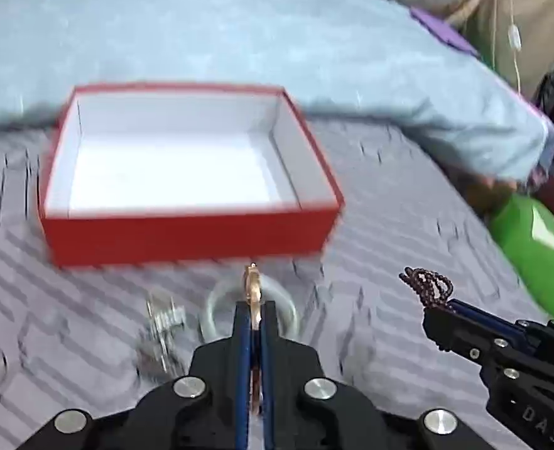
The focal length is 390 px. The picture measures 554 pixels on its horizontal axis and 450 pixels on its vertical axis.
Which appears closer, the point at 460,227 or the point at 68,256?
the point at 68,256

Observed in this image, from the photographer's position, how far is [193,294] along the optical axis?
291 mm

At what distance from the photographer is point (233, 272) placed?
0.314 metres

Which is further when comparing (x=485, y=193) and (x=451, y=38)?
(x=451, y=38)

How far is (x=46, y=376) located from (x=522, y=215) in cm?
86.5

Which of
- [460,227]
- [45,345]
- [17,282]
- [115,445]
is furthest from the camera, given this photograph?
[460,227]

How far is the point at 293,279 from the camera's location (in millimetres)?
320

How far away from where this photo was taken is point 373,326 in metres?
0.306

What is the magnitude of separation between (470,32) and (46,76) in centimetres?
132.4

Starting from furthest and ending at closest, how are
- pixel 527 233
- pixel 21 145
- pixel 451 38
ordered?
pixel 451 38
pixel 527 233
pixel 21 145

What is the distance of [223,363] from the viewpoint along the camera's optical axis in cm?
9.1

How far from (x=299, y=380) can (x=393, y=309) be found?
10.07 inches

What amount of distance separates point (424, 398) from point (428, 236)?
0.575ft

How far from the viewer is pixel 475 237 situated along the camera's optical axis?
0.399 meters

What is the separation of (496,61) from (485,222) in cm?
77.5

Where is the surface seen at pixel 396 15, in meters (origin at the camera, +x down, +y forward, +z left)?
(-0.613, 0.983, -0.362)

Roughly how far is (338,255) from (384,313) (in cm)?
6.8

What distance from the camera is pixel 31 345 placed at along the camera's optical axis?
22.5cm

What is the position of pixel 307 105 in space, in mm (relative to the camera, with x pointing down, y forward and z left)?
(-154, 484, -41)

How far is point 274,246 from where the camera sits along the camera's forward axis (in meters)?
0.315

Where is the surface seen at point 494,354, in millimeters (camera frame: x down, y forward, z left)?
(58, 145, -97)

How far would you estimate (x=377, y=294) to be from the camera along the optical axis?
0.328 metres

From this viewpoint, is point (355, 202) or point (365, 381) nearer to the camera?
point (365, 381)
